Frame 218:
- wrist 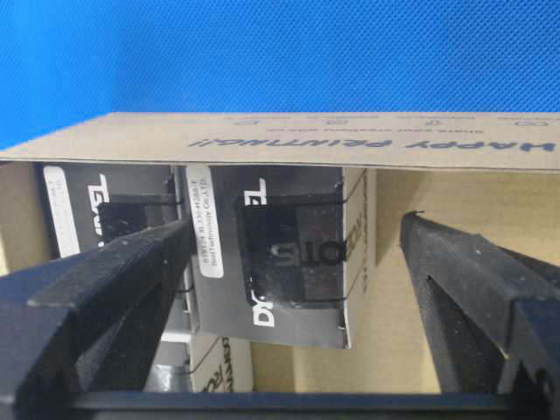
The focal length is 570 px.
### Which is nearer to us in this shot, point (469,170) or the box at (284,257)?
Point (469,170).

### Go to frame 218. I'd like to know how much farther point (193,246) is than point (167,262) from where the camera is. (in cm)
Roughly 3 cm.

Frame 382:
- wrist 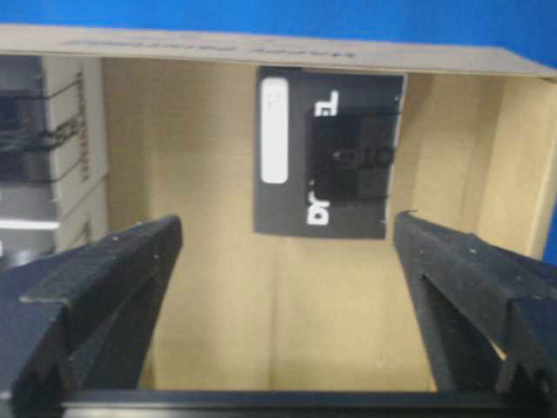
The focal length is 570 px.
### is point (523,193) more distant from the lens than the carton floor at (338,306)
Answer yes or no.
No.

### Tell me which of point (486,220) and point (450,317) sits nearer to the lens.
Point (450,317).

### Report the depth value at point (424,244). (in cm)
Roughly 14 cm.

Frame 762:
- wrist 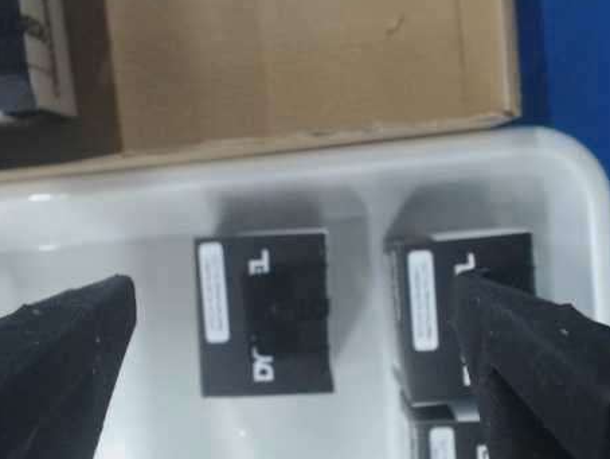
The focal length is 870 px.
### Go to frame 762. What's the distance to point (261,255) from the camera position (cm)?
Roughly 31 cm.

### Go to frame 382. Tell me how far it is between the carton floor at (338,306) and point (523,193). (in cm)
Roughly 11 cm.

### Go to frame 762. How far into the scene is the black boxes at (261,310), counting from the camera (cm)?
Roughly 31 cm.

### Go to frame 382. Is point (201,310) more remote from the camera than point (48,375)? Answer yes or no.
Yes.

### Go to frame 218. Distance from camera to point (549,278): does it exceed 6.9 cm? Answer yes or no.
Yes.

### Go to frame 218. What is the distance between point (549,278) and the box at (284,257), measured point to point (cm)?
Roughly 7 cm.

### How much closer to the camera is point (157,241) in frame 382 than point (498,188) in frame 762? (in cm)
23 cm.

